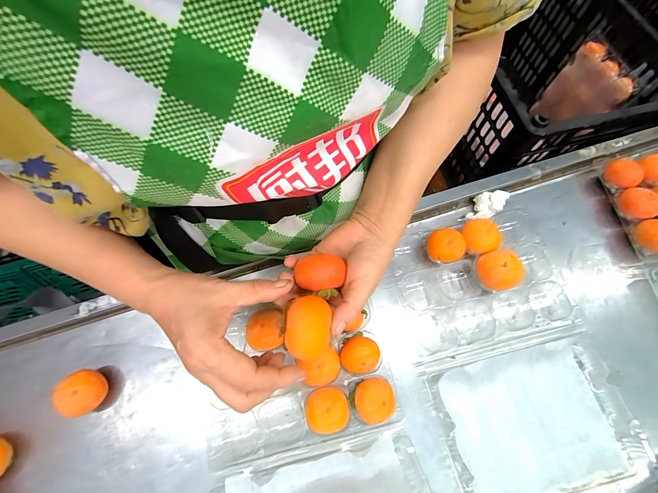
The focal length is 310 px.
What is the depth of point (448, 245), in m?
0.415
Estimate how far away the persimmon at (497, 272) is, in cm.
41.6
